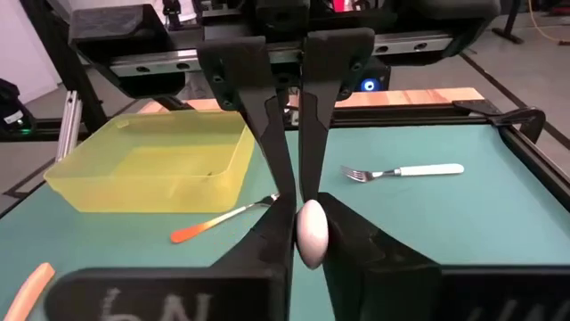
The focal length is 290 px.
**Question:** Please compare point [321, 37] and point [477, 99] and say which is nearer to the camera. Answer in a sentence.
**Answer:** Of point [477, 99] and point [321, 37], the one nearer the lens is point [321, 37].

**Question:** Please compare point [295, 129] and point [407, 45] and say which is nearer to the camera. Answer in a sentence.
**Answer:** Of point [407, 45] and point [295, 129], the one nearer the lens is point [407, 45].

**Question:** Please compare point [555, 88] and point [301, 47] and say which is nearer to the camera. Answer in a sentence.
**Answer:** Of point [301, 47] and point [555, 88], the one nearer the lens is point [301, 47].

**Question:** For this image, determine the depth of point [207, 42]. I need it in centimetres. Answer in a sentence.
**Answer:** Looking through the camera, point [207, 42] is about 12.9 cm away.

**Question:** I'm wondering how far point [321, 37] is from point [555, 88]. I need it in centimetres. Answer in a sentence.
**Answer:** As the crow flies, point [555, 88] to point [321, 37] is 315.7 cm.

